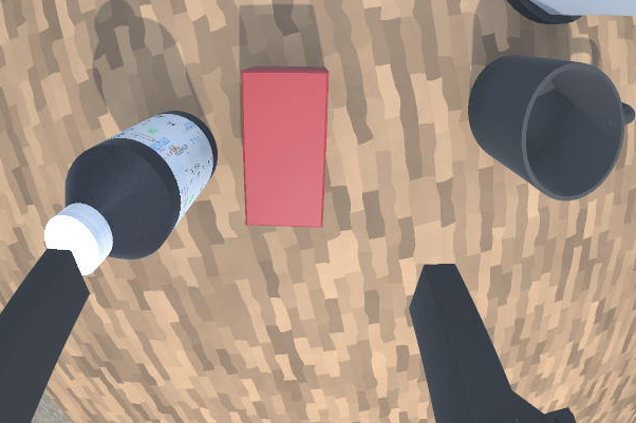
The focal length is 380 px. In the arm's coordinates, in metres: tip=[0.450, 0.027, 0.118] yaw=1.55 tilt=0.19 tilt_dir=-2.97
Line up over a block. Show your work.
Block: pixel (284, 145)
Where the gripper would land: (276, 161)
Error right in the picture: about 0.005 m
Error up in the picture: about 0.010 m
Picture right, in the arm's axes = (cos(yaw), sin(yaw)) = (cos(1.55), sin(1.55)) = (0.021, 1.000)
Picture up, in the arm's axes = (-sin(yaw), cos(yaw)) = (-1.000, 0.021)
Move = error right * picture right + error up * picture up = 0.005 * (0.021, 1.000) + 0.010 * (-1.000, 0.021) = (-0.010, 0.005) m
Goal = tip + move = (0.450, 0.027) + (-0.010, 0.005) = (0.440, 0.032) m
Distance to move = sqrt((-0.010)^2 + 0.005^2) = 0.011 m
Lined up to begin with (within 0.02 m)? 0.011 < 0.02, so yes
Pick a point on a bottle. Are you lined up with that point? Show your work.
Bottle: pixel (133, 189)
Where the gripper would land: (276, 161)
Error right in the picture: about -0.063 m
Error up in the picture: about 0.002 m
Picture right, in the arm's axes = (cos(yaw), sin(yaw)) = (cos(1.55), sin(1.55)) = (0.021, 1.000)
Picture up, in the arm's axes = (-sin(yaw), cos(yaw)) = (-1.000, 0.021)
Move = error right * picture right + error up * picture up = -0.063 * (0.021, 1.000) + 0.002 * (-1.000, 0.021) = (-0.003, -0.063) m
Goal = tip + move = (0.450, 0.027) + (-0.003, -0.063) = (0.447, -0.036) m
Distance to move = sqrt((-0.003)^2 + (-0.063)^2) = 0.063 m
Lined up (within 0.02 m)? 0.063 >= 0.02, so no
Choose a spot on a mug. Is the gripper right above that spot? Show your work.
Mug: pixel (557, 125)
Where the gripper would land: (276, 161)
Error right in the picture: about 0.217 m
Error up in the picture: about 0.031 m
Picture right, in the arm's axes = (cos(yaw), sin(yaw)) = (cos(1.55), sin(1.55)) = (0.021, 1.000)
Picture up, in the arm's axes = (-sin(yaw), cos(yaw)) = (-1.000, 0.021)
Move = error right * picture right + error up * picture up = 0.217 * (0.021, 1.000) + 0.031 * (-1.000, 0.021) = (-0.026, 0.218) m
Goal = tip + move = (0.450, 0.027) + (-0.026, 0.218) = (0.424, 0.245) m
Distance to move = sqrt((-0.026)^2 + 0.218^2) = 0.220 m
Lined up (within 0.02 m)? 0.220 >= 0.02, so no
